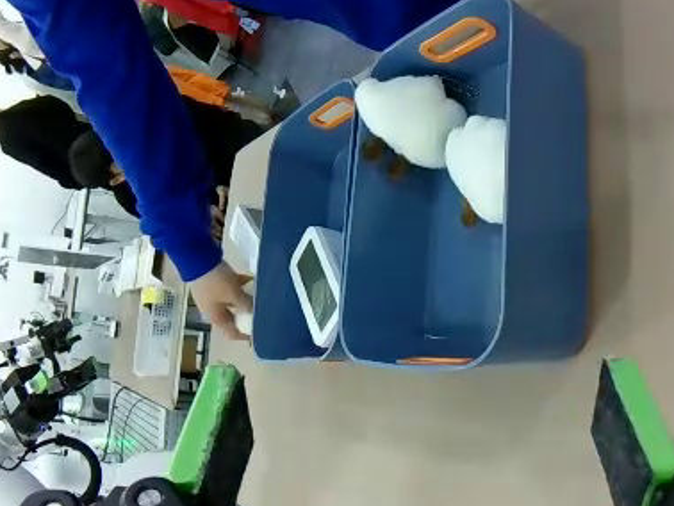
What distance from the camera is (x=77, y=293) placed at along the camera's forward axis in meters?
3.301

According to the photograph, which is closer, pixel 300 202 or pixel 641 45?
pixel 641 45

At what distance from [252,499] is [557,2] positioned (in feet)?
2.424

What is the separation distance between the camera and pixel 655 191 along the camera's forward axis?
39.7 centimetres

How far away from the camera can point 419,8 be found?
0.647 m

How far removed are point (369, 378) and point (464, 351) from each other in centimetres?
15.8

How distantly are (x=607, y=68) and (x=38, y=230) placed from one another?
3.553 m

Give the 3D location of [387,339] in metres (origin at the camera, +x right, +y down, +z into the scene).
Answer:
(0.044, 0.076, 0.562)

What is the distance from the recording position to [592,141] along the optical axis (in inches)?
17.82

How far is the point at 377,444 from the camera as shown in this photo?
63.1 cm

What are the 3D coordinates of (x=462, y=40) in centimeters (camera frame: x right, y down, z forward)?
(10.5, -18.0, 51.9)

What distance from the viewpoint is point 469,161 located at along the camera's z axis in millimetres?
489

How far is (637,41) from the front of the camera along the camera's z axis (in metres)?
0.425

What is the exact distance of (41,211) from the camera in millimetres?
3453

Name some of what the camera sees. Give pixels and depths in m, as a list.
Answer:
- twin basket [546,216]: 0.410 m

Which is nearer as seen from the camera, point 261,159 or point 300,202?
point 300,202

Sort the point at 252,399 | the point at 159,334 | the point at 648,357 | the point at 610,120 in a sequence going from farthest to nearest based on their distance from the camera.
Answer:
the point at 159,334 → the point at 252,399 → the point at 610,120 → the point at 648,357

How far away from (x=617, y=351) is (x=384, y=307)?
8.60 inches
